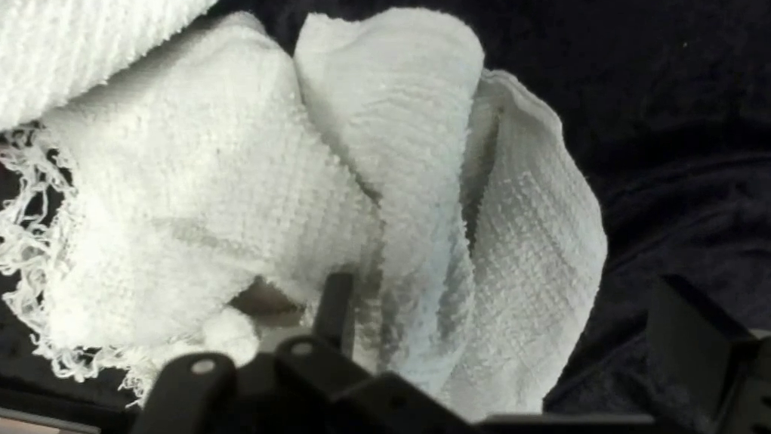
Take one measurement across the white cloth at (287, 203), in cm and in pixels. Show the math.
Physical span ≈ 24.2 cm
Endpoints: (22, 186), (600, 224)
Span in pixels = √((600 − 22)² + (224 − 186)²) = 579 px
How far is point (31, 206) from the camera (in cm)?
24.4
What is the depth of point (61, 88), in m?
0.176
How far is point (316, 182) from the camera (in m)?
0.174
